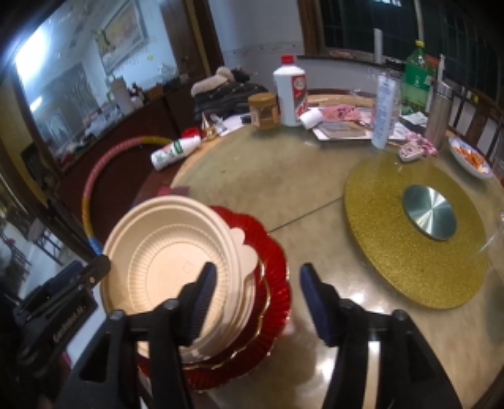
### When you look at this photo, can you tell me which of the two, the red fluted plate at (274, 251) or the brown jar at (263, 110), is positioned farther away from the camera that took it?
the brown jar

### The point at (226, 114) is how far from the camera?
around 22.4 in

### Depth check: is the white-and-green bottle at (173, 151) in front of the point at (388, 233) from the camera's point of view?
no

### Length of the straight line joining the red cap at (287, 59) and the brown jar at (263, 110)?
around 5.7 in

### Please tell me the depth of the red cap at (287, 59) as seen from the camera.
around 13.2 in

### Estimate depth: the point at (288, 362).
around 6.9 in

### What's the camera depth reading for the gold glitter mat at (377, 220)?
around 9.7 in

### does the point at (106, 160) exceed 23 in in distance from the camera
yes

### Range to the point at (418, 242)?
around 8.3 in

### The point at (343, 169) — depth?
around 14.0 in

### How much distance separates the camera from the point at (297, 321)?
around 8.1 in

